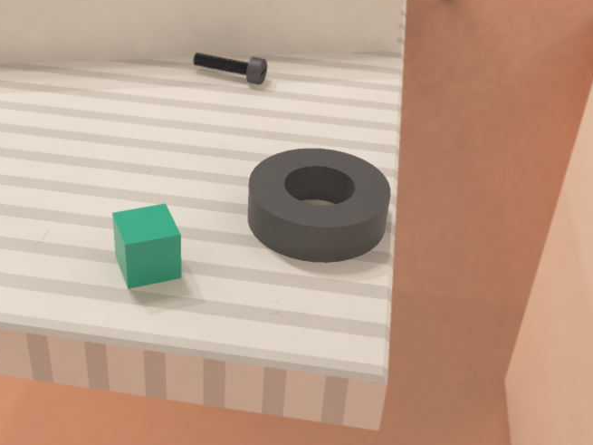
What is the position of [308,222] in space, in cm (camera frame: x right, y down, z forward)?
(0.5, 0.0, 36.4)

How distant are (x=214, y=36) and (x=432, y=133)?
1569 millimetres

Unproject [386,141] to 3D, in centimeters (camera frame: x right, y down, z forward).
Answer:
(4.8, -4.3, 46.0)

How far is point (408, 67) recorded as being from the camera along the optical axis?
232.7cm

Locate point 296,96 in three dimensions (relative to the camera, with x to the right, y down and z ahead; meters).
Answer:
(0.000, -0.073, 0.495)

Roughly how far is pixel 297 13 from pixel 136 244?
0.786 feet

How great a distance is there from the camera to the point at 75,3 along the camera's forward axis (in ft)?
1.622

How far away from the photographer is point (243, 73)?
50.2cm

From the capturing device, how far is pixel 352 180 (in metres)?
0.392

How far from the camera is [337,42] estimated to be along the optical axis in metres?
0.542

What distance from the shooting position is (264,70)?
1.658ft

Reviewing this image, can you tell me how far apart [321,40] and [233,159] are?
14.0 centimetres

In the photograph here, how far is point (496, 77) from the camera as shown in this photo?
2309 mm

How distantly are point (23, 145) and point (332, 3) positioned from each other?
0.208 meters

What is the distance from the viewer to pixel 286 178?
39.2cm

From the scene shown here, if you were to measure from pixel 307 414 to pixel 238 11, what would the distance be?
27.4 centimetres

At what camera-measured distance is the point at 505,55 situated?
2424 mm
